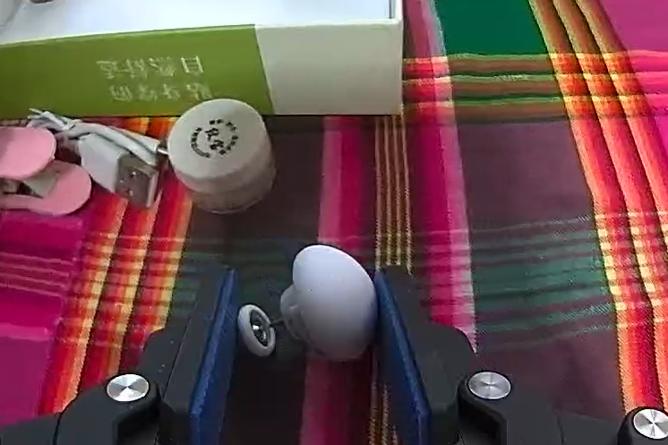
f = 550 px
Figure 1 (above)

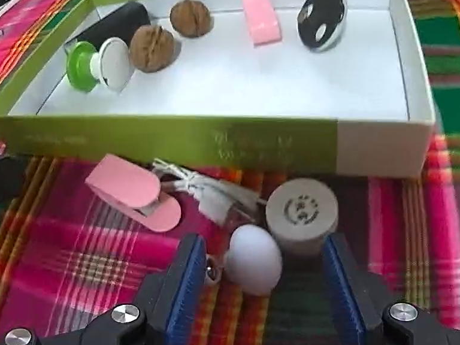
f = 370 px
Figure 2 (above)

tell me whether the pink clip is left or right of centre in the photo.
Left.
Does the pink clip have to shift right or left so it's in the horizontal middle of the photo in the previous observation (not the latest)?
Right.
